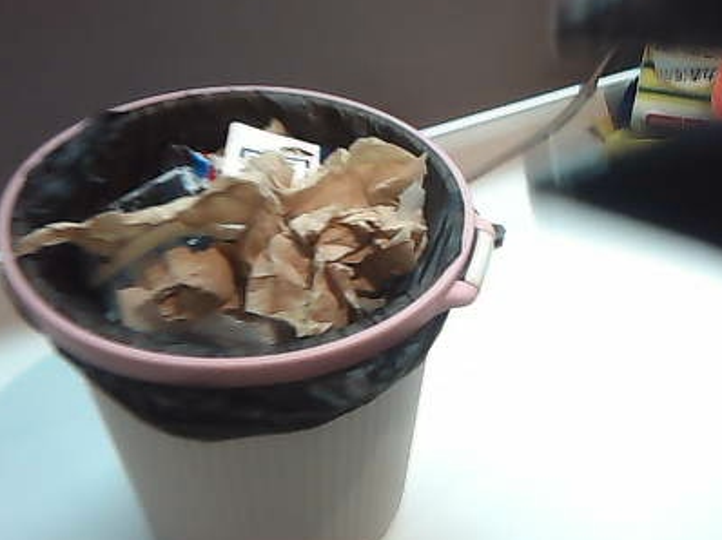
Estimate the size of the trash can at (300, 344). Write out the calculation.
Real span ≈ 31.0 cm
Edges: (153, 99), (397, 504)
Apparent span = √((397 - 153)² + (504 - 99)²) = 473 px
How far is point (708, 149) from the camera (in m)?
0.162
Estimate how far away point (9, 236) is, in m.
0.412
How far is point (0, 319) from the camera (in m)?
0.730
